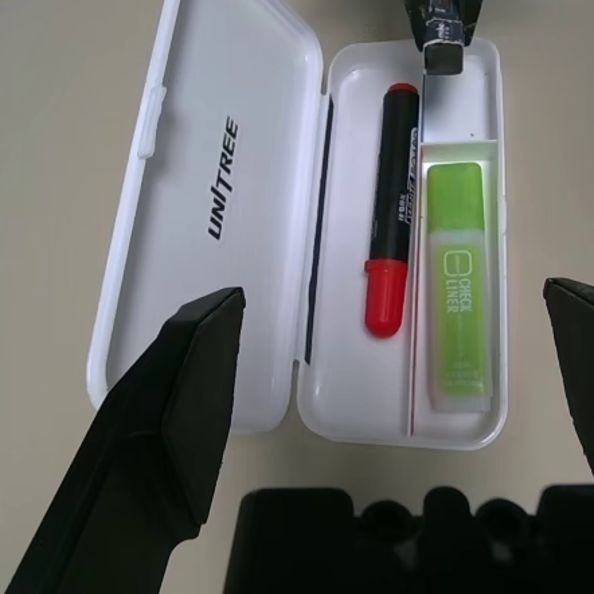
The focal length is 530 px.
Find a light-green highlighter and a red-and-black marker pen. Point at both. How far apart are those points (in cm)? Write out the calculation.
Light-green highlighter: at (460, 342), depth ≈ 22.2 cm
Red-and-black marker pen: at (386, 268), depth ≈ 23.3 cm
Gap across the image ≈ 4.4 cm
Depth gap = 23.3 − 22.2 = 1.1 cm
Straight-line distance = √(gap across the image² + depth gap²) = √(4.4² + 1.1²) = 4.5 cm
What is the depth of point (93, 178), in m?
0.30
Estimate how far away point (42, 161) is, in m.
0.31
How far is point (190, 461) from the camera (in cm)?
8.8
